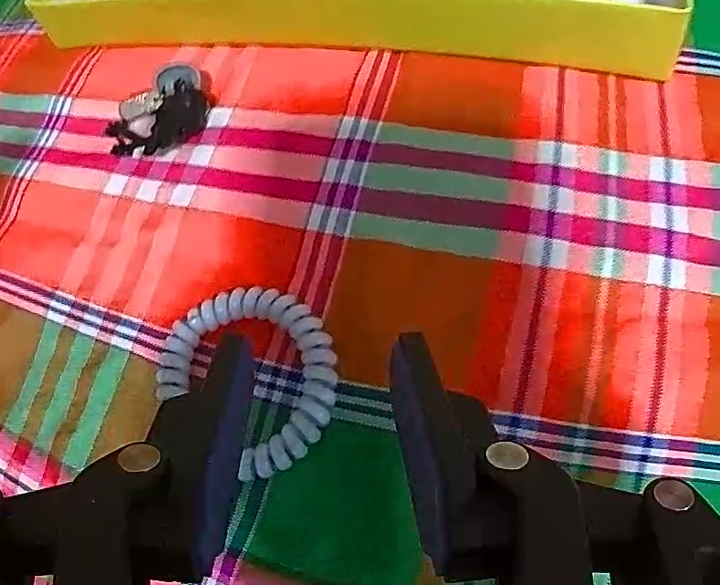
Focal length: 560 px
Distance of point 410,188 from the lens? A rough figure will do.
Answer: 17 centimetres.
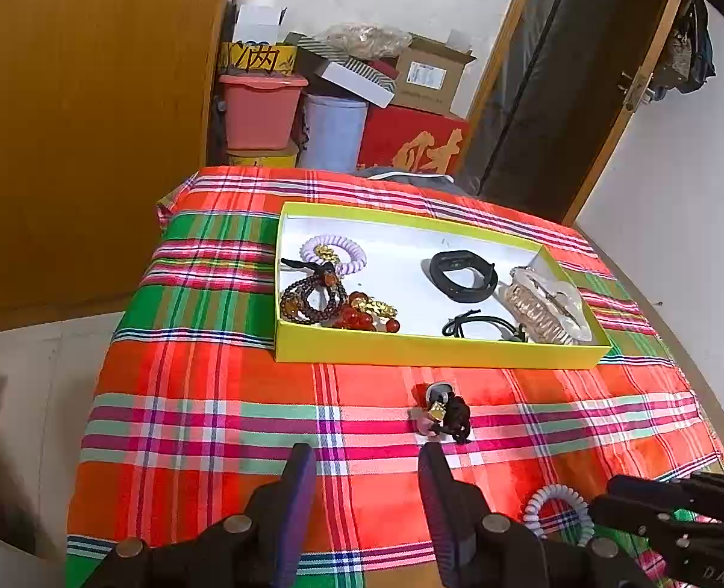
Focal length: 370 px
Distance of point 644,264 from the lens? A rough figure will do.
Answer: 154 centimetres.
